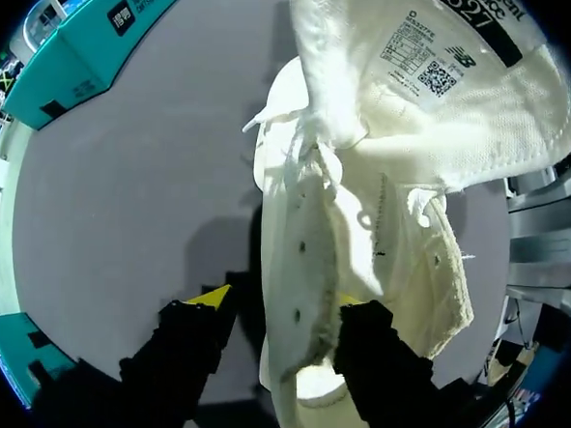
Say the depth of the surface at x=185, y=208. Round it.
approximately 0.15 metres
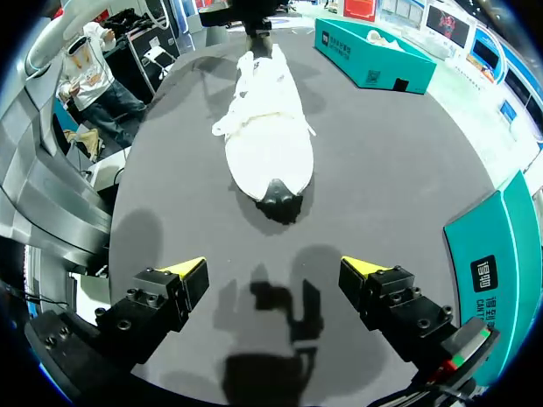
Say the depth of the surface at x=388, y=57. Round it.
approximately 0.29 metres
